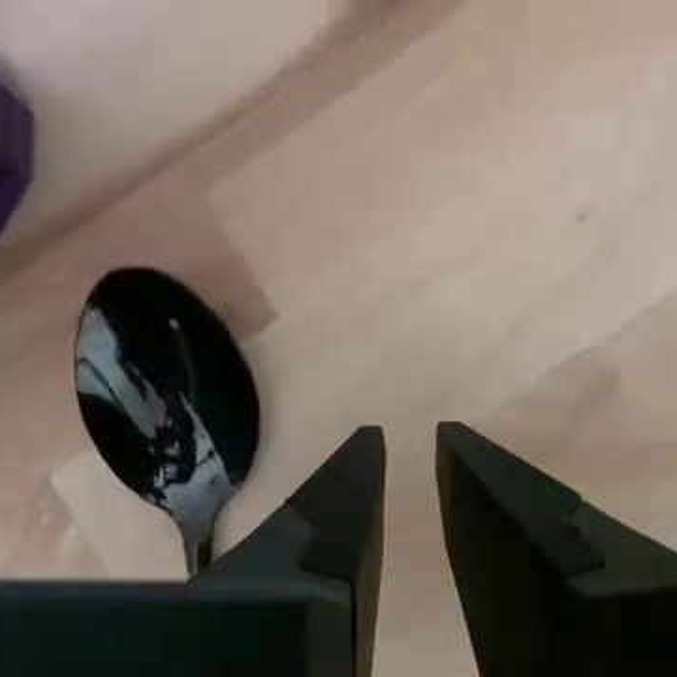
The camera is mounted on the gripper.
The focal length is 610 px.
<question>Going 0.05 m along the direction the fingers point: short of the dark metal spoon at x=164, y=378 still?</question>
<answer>Nope.</answer>
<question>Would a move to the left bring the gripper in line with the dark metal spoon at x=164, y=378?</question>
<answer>Yep.</answer>
